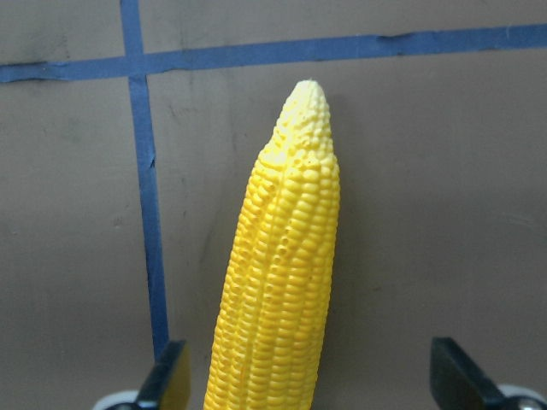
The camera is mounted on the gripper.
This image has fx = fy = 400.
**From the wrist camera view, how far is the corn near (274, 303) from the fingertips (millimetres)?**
22

